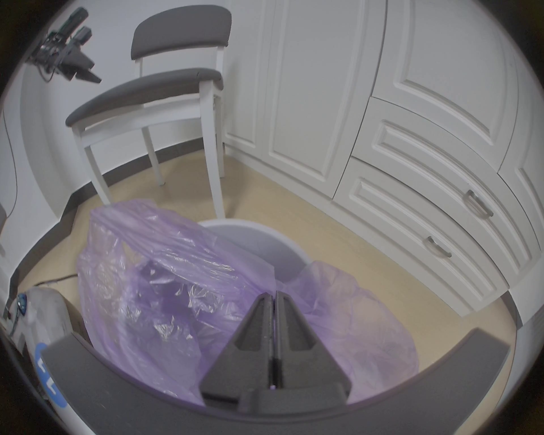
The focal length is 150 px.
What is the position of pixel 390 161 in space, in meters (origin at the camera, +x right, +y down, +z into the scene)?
(0.324, -0.155, 0.319)

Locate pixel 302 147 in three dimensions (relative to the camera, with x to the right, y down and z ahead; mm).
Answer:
(115, -264, 514)

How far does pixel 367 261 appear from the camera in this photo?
17.31 inches

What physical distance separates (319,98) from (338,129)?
116mm

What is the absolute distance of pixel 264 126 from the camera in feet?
1.924

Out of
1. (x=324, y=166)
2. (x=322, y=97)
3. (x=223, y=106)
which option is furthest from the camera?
(x=223, y=106)

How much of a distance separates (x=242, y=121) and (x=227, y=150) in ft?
0.929

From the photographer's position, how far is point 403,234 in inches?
14.66

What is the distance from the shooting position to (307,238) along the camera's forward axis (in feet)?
1.633

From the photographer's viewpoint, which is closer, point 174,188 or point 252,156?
point 174,188

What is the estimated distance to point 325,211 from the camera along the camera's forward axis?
0.592 m

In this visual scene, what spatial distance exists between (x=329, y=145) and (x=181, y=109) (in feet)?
1.404

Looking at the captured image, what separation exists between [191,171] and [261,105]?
1.695ft

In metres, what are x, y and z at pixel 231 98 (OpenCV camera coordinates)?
(-0.214, -0.631, 0.632)

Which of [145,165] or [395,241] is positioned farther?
[145,165]

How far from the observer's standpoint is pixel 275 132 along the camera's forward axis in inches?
22.32

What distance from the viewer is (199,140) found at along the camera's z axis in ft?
3.077

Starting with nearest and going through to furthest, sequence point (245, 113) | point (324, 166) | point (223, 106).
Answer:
point (324, 166) → point (245, 113) → point (223, 106)

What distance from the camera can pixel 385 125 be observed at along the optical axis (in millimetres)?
284

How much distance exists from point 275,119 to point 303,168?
232mm

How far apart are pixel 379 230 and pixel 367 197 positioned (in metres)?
0.132

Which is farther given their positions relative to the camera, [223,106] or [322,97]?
[223,106]

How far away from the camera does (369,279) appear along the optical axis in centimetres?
39.4
